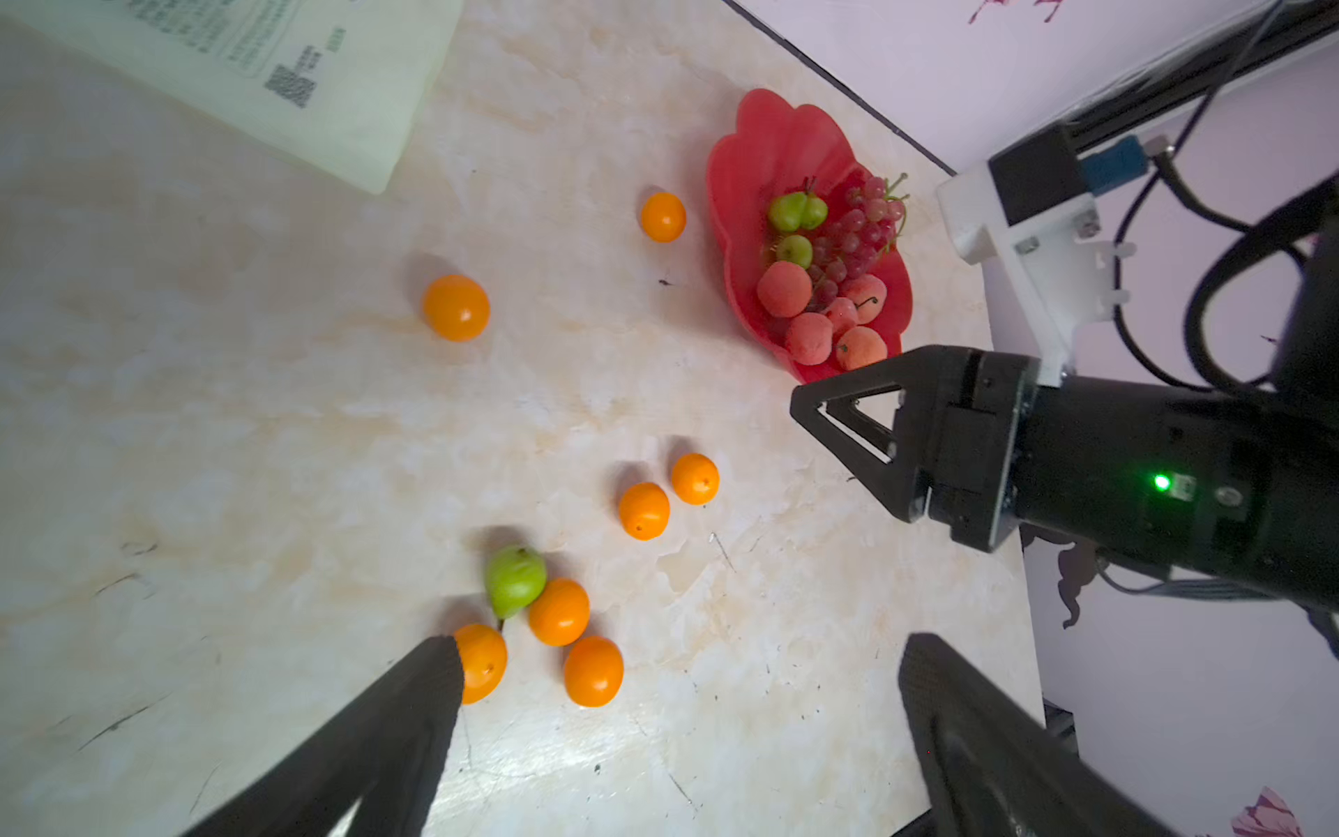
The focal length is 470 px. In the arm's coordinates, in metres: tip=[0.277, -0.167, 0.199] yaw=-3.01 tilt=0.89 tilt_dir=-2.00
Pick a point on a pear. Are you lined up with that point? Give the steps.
Pear: at (514, 581)
Going straight down, the gripper lands at: (472, 583)
Error right in the picture ≈ 0.013 m
Error up in the picture ≈ 0.002 m
Picture right, in the arm's axes = (cos(yaw), sin(yaw)) = (cos(-3.01), sin(-3.01)) = (-0.991, -0.131)
Picture up, in the arm's axes = (-sin(yaw), cos(yaw)) = (0.131, -0.991)
Move = error right × picture right + error up × picture up = 0.013 × (-0.991, -0.131) + 0.002 × (0.131, -0.991) = (-0.013, -0.004) m
Target = tip + move = (0.277, -0.167) + (-0.013, -0.004) = (0.264, -0.171) m
Distance to move = √((-0.013)² + (-0.004)²) = 0.014 m
Lined up (within 0.02 m)? 0.014 < 0.02, so yes
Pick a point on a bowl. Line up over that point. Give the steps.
Bowl: at (747, 168)
Going straight down, the gripper lands at: (472, 583)
Error right in the picture ≈ 0.187 m
Error up in the picture ≈ 0.304 m
Picture right, in the arm's axes = (cos(yaw), sin(yaw)) = (cos(-3.01), sin(-3.01)) = (-0.991, -0.131)
Picture up, in the arm's axes = (-sin(yaw), cos(yaw)) = (0.131, -0.991)
Move = error right × picture right + error up × picture up = 0.187 × (-0.991, -0.131) + 0.304 × (0.131, -0.991) = (-0.145, -0.326) m
Target = tip + move = (0.277, -0.167) + (-0.145, -0.326) = (0.132, -0.493) m
Distance to move = √((-0.145)² + (-0.326)²) = 0.357 m
Lined up already (within 0.02 m)? 0.357 ≥ 0.02, so no
